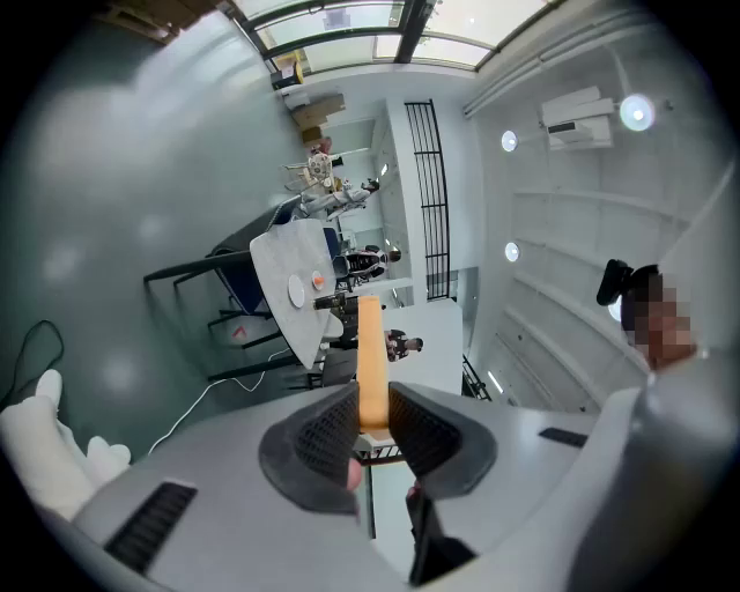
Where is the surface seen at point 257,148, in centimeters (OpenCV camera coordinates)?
(-152.9, -199.4, 167.5)

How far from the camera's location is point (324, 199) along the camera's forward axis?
2867 millimetres

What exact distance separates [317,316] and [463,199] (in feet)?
17.506

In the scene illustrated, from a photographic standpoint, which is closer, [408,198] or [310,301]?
[310,301]

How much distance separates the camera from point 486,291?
5333 mm

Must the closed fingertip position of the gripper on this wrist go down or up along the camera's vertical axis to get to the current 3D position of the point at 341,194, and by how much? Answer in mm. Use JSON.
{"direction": "up", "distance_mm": 1870}

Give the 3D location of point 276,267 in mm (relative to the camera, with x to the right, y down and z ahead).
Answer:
(-389, -120, 666)

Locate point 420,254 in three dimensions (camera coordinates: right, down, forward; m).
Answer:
(1.425, -1.219, 4.910)

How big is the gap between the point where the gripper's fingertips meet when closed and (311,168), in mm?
3114

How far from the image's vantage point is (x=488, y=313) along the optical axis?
223.16 inches

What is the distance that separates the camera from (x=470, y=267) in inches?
208.24

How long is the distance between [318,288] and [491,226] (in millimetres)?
5624

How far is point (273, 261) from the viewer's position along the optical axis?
2.122 ft

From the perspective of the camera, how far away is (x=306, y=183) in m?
2.884

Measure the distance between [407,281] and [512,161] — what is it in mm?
4723

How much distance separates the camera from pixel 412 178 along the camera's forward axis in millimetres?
4009

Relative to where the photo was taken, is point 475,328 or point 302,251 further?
point 475,328

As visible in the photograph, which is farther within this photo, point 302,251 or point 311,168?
point 311,168

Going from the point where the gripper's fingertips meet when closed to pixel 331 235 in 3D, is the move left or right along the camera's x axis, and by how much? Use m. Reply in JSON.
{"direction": "left", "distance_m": 0.400}

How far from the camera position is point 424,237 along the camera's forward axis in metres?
4.714

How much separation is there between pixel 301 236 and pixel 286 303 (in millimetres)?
466

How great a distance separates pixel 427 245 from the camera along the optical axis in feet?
15.995

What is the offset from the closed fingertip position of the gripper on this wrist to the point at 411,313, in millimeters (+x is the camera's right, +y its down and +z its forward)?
(1156, 450, 4916)

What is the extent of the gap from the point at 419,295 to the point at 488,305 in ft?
8.716

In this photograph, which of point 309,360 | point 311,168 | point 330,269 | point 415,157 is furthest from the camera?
point 415,157

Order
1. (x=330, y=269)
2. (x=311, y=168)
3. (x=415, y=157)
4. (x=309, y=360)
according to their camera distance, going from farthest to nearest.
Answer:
(x=415, y=157)
(x=311, y=168)
(x=330, y=269)
(x=309, y=360)

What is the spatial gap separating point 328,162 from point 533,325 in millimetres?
6493
